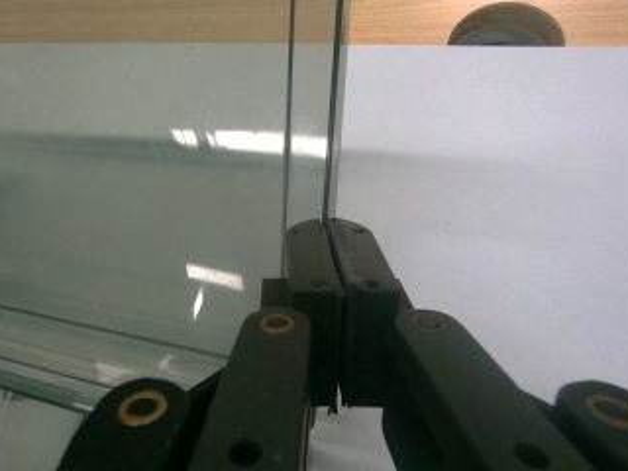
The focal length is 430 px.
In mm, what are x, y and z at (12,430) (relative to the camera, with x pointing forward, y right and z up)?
(172, -128, -83)

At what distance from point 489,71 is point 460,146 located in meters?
0.036

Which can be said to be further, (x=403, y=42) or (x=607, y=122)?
(x=403, y=42)

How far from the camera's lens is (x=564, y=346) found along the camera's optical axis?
0.488ft

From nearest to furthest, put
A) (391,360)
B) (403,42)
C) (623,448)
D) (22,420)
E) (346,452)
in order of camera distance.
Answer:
(623,448), (391,360), (346,452), (22,420), (403,42)

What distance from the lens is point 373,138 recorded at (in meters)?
0.182

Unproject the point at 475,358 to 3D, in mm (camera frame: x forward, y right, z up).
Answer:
(66, 24, -18)

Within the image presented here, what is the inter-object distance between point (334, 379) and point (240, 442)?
0.034 m

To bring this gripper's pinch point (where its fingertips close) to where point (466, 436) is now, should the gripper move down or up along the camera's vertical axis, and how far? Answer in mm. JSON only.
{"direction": "down", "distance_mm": 17}

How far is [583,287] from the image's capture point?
0.501ft

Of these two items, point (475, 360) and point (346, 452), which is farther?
point (346, 452)

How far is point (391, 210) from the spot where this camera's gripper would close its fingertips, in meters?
0.068

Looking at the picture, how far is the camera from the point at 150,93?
21.7 centimetres

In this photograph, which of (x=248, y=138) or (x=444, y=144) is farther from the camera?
(x=248, y=138)

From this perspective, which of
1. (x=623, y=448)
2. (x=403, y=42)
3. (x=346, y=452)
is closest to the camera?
(x=623, y=448)

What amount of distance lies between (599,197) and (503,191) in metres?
0.032

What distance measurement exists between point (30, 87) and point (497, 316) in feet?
0.865

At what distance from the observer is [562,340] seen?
0.490 ft

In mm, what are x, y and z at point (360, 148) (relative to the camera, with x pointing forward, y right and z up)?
(182, 19, 37)

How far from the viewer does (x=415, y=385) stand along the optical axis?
0.208 ft

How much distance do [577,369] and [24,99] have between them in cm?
29.1

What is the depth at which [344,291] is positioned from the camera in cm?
8.3

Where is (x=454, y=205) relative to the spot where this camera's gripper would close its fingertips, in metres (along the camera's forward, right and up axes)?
(0.056, 0.053, 0.018)

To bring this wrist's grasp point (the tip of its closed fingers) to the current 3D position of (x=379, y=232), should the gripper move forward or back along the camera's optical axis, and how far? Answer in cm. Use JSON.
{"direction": "forward", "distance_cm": 5.8}

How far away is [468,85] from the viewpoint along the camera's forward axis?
0.181 m

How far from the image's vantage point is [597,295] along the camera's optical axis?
0.151m
